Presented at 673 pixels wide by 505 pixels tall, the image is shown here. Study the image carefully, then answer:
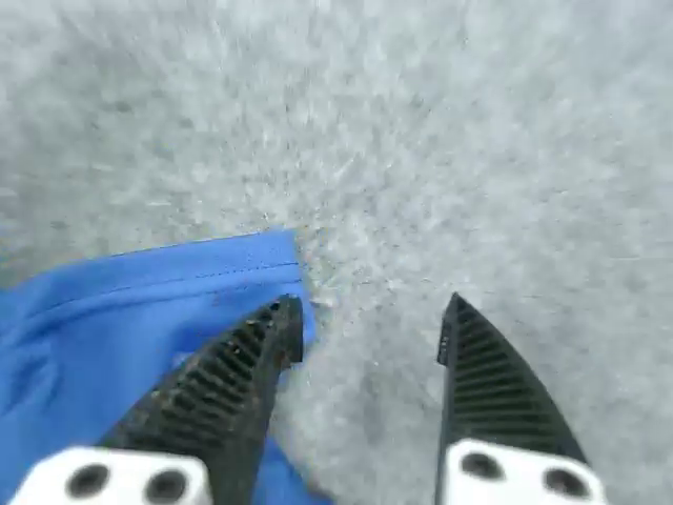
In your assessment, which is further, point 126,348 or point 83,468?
point 126,348

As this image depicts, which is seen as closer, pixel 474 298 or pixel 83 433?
pixel 83 433

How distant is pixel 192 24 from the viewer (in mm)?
170

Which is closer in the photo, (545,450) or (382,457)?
(545,450)

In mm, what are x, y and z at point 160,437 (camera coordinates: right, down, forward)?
(-29, 33, 83)

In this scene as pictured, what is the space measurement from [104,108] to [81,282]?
61 millimetres

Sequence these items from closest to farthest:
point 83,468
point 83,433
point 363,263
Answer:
point 83,468
point 83,433
point 363,263

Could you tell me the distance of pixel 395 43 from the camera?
0.590ft

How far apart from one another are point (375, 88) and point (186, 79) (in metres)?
0.069

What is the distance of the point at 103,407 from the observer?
156 mm

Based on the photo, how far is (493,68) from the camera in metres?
0.185

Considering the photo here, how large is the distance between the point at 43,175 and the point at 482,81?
164 millimetres

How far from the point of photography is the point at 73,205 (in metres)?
0.170

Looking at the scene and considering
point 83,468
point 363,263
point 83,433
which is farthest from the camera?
point 363,263

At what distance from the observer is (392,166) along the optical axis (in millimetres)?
182

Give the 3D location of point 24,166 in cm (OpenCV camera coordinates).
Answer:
(-10.7, -2.8, 16.7)

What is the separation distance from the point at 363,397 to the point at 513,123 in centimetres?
12.2

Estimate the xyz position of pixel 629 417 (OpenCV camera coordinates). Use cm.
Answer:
(12.5, 7.1, 20.0)

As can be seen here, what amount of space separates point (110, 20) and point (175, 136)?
0.146 ft

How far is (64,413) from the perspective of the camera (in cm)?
15.4

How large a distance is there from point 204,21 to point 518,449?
0.539ft

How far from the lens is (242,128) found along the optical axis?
0.175 meters

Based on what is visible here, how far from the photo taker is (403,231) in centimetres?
18.4
